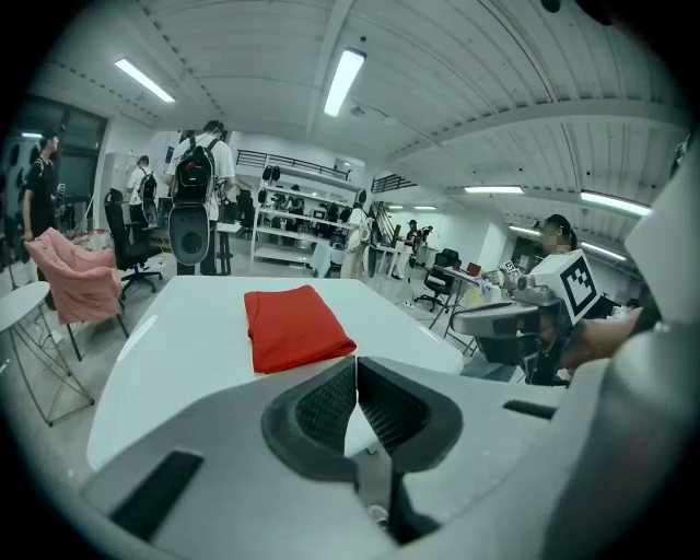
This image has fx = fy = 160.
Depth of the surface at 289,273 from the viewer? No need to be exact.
2813 millimetres
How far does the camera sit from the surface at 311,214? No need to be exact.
3146 millimetres
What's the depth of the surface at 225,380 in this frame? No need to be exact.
207 millimetres
